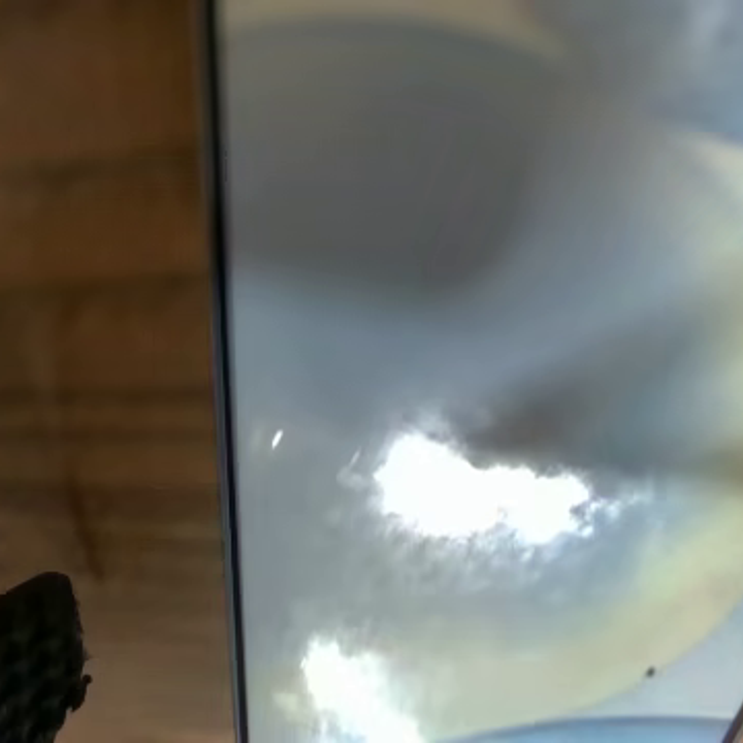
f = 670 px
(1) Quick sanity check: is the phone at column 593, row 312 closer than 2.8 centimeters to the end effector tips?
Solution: No.
